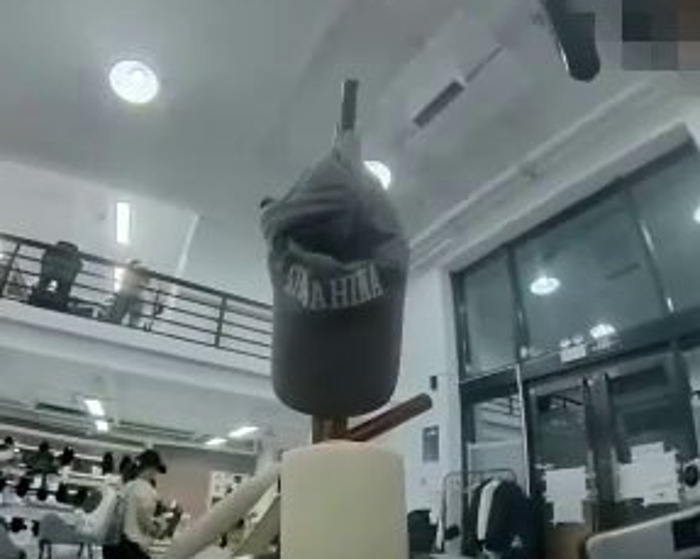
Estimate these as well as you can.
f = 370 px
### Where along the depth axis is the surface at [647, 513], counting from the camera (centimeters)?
218.2 centimeters

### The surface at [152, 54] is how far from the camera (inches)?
148.9 inches

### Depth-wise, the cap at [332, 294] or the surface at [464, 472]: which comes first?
the cap at [332, 294]

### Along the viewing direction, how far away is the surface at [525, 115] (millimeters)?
4017 millimeters

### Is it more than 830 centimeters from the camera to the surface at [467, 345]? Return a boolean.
false

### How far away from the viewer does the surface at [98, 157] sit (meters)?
4.622 meters

